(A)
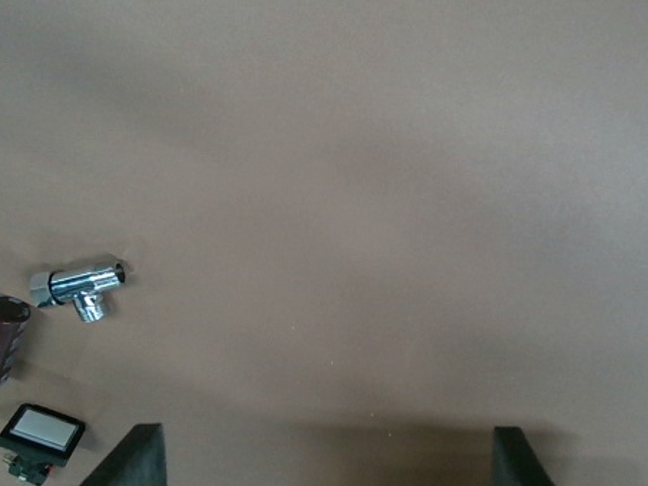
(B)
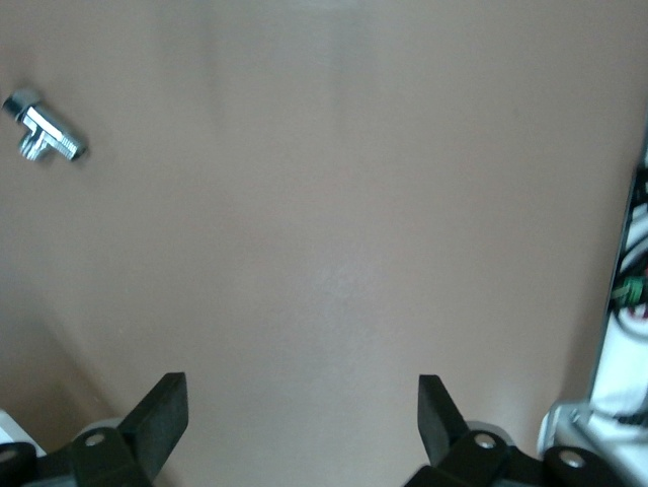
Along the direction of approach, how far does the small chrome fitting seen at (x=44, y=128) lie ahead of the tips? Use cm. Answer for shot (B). around 15.4 cm
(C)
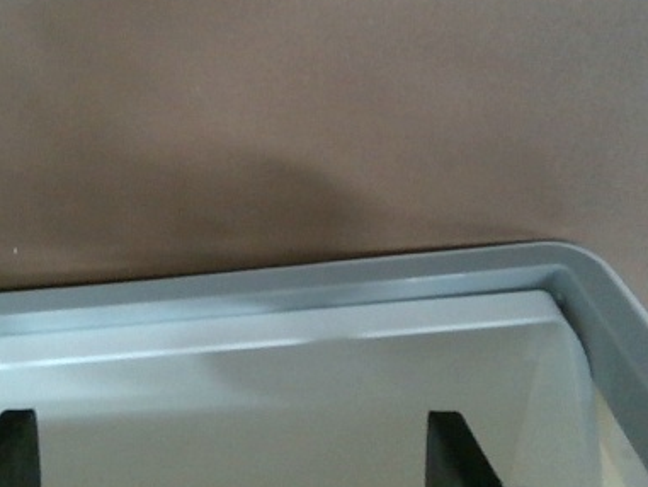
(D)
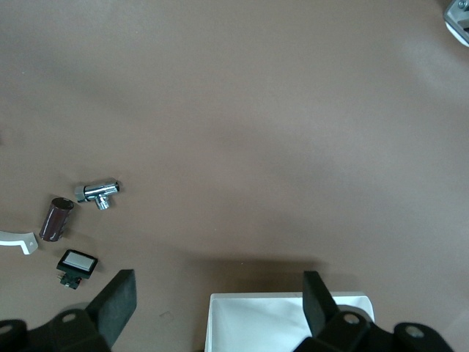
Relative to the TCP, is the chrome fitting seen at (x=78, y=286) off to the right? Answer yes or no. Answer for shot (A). no
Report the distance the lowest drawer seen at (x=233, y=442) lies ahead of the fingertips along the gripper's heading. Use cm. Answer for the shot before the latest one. around 5.2 cm
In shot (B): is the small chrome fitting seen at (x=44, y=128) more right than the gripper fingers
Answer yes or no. no
